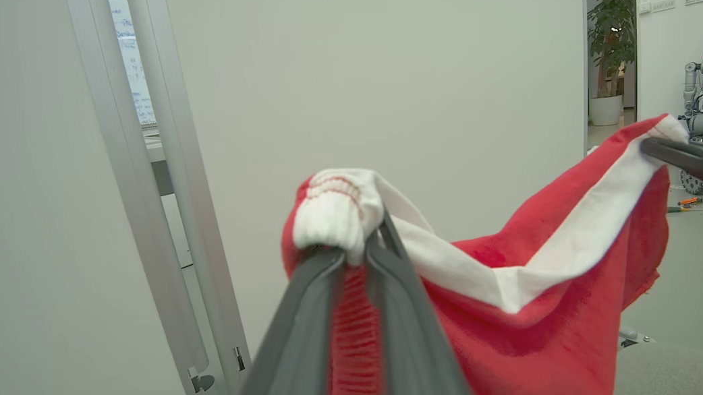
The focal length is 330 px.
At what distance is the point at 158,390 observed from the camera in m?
0.365

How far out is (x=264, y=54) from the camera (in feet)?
1.250

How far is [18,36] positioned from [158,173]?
166 mm

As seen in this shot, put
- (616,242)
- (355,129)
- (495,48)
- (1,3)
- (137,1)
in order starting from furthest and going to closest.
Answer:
(495,48) > (355,129) > (137,1) > (1,3) > (616,242)

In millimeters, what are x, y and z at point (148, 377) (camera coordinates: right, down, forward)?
(-226, 202, 358)

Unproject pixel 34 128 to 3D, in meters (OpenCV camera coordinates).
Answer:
(-0.282, -0.062, 0.275)

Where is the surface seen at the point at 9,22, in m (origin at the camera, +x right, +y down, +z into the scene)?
(-0.300, -0.154, 0.261)

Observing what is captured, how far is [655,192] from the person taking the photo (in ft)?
0.742

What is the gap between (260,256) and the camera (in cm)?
41.3

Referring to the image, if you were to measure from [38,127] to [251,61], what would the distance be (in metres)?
0.214

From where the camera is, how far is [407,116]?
516 millimetres

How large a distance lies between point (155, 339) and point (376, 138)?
377mm

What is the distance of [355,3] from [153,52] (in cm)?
26.3

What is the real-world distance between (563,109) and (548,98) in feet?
0.234

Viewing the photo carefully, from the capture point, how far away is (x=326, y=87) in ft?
1.419

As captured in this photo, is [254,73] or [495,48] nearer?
[254,73]

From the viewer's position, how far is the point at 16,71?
26.6cm

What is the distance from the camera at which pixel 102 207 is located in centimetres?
31.3

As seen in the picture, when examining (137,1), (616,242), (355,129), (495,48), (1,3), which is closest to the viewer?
(616,242)

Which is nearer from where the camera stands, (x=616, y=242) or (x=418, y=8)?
(x=616, y=242)

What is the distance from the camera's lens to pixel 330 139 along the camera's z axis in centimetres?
44.6

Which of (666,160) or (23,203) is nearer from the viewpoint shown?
(666,160)

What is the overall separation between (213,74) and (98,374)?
34.2 centimetres
